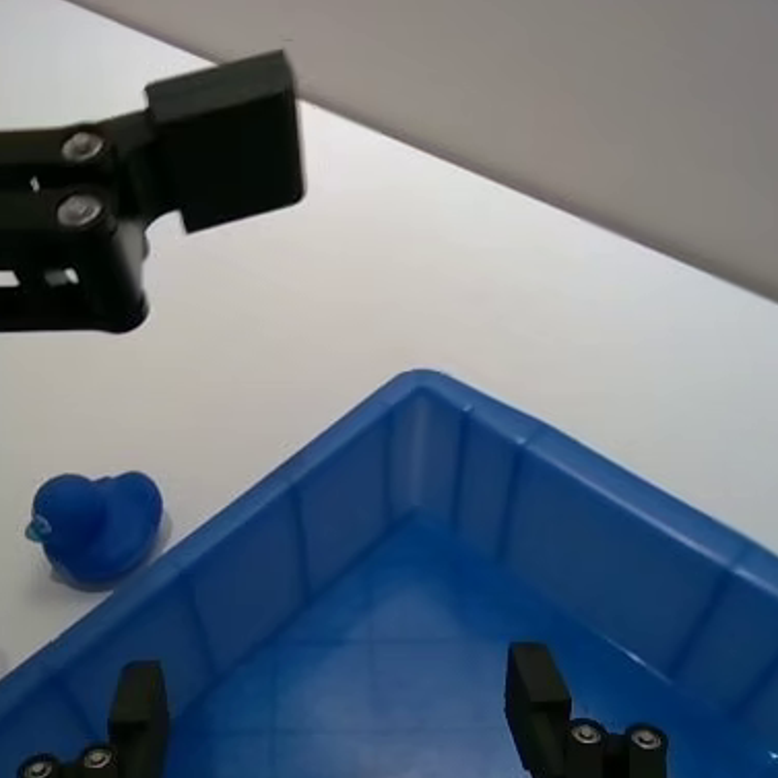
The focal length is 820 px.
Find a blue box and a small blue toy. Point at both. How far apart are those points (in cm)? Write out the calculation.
Blue box: at (331, 624), depth ≈ 30.7 cm
Small blue toy: at (98, 527), depth ≈ 31.4 cm
Offset in the image plane ≈ 9.7 cm
Depth offset = 31.4 - 30.7 = 0.7 cm
Total distance = √(offset in the image plane² + depth offset²) = √(9.7² + 0.7²) = 9.7 cm
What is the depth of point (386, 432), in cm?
29.3
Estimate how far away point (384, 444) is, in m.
0.30
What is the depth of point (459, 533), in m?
0.33
